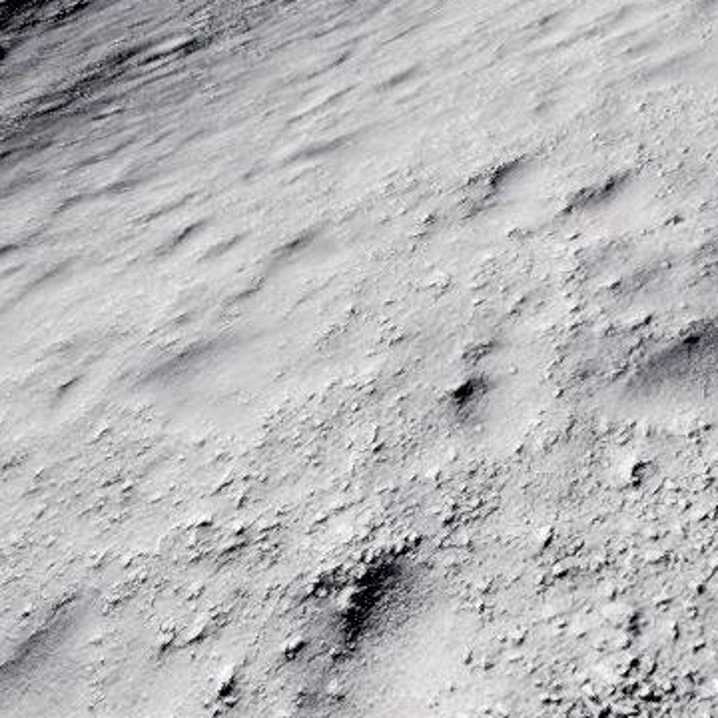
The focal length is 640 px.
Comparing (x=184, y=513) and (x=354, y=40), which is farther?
(x=354, y=40)

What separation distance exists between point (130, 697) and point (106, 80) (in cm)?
1712

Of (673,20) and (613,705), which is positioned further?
(673,20)

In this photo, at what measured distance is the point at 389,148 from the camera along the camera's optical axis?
7.71m

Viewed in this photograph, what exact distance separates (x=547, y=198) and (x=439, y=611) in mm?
3711

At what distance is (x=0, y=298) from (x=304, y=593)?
7.08 meters

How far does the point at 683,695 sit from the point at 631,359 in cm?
184

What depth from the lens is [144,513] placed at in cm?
460

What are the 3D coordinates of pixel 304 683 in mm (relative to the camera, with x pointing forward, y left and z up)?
(3379, 291, -1541)

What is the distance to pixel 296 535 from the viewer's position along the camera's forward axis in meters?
4.02

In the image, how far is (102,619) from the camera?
4.06 m

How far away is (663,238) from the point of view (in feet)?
15.7

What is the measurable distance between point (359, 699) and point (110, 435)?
10.4ft

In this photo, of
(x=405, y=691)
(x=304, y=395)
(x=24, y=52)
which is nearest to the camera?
(x=405, y=691)

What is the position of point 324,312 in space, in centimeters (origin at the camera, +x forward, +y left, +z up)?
(565, 33, 44)

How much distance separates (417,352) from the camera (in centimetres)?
483

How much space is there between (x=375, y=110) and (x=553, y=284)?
204 inches

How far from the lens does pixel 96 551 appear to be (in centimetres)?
449

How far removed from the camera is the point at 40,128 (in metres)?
14.9

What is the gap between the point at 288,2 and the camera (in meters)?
16.3

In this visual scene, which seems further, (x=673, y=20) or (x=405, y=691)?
(x=673, y=20)

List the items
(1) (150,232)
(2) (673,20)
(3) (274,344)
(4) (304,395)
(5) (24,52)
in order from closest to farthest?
(4) (304,395), (3) (274,344), (2) (673,20), (1) (150,232), (5) (24,52)

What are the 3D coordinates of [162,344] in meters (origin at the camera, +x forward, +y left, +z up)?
(6.25, 1.97, 0.17)
